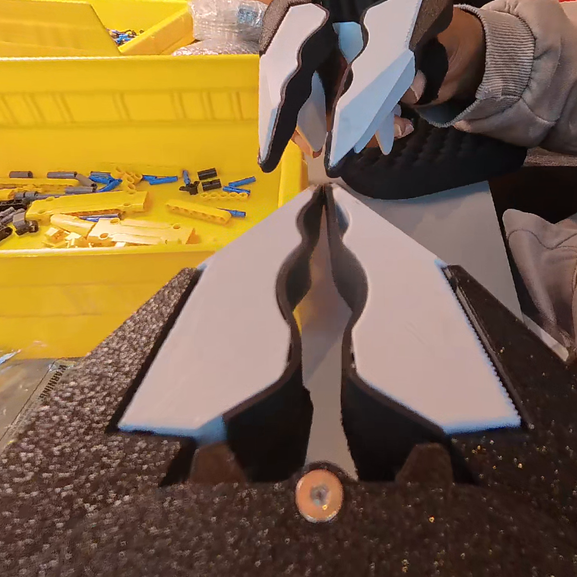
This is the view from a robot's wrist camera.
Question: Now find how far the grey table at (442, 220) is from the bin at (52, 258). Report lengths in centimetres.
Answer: 26.5

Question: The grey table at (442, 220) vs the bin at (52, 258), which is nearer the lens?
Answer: bin

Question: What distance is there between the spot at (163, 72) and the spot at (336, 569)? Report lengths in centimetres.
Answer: 34.7

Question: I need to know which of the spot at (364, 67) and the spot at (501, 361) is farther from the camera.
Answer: spot at (364, 67)

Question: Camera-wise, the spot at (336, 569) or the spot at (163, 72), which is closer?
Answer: spot at (336, 569)

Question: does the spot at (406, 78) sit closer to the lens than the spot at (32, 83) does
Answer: Yes

